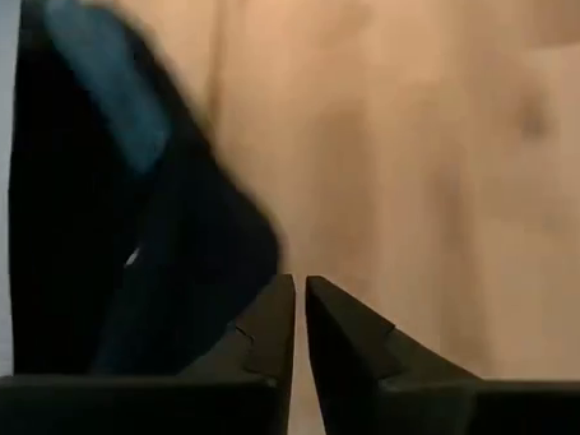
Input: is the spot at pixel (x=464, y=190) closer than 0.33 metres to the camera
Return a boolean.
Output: True
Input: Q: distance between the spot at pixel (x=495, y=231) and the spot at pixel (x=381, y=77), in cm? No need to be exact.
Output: 11 centimetres
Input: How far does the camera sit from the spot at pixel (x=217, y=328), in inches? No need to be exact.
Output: 8 inches
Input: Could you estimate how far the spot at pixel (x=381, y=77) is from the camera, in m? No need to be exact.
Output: 0.25 metres
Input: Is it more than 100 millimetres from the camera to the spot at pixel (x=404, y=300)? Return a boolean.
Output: True
